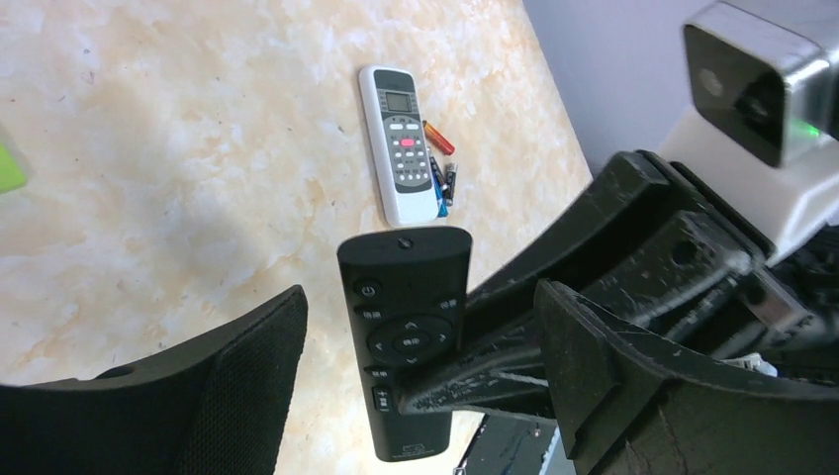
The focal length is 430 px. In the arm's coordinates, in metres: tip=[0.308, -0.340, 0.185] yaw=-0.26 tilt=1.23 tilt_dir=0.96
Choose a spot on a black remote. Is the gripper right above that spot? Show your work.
Black remote: at (403, 264)
Going straight down, the gripper lands at: (426, 293)
Error right in the picture: about -0.023 m
Error up in the picture: about 0.006 m
Picture right, in the arm's axes = (cos(yaw), sin(yaw)) = (cos(-0.26), sin(-0.26)) = (0.966, -0.257)
Picture up, in the arm's axes = (-sin(yaw), cos(yaw)) = (0.257, 0.966)
Move = error right * picture right + error up * picture up = -0.023 * (0.966, -0.257) + 0.006 * (0.257, 0.966) = (-0.021, 0.012) m
Goal = tip + move = (0.308, -0.340) + (-0.021, 0.012) = (0.287, -0.328) m
Distance to move = sqrt((-0.021)^2 + 0.012^2) = 0.024 m
Lined up (within 0.02 m)? 0.024 >= 0.02, so no
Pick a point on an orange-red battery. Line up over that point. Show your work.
Orange-red battery: at (435, 138)
Going straight down, the gripper lands at: (426, 293)
Error right in the picture: about 0.162 m
Error up in the picture: about 0.164 m
Picture right, in the arm's axes = (cos(yaw), sin(yaw)) = (cos(-0.26), sin(-0.26)) = (0.966, -0.257)
Picture up, in the arm's axes = (-sin(yaw), cos(yaw)) = (0.257, 0.966)
Move = error right * picture right + error up * picture up = 0.162 * (0.966, -0.257) + 0.164 * (0.257, 0.966) = (0.199, 0.117) m
Goal = tip + move = (0.308, -0.340) + (0.199, 0.117) = (0.507, -0.223) m
Distance to move = sqrt(0.199^2 + 0.117^2) = 0.231 m
Lined up before the move (within 0.02 m)? 0.231 >= 0.02, so no
